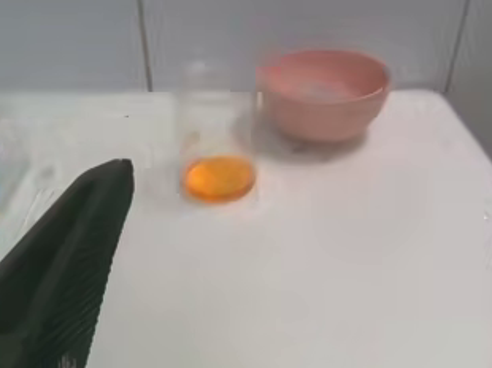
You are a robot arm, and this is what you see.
Input: Width of the pink bowl please.
a. 12 cm
b. 24 cm
Output: a
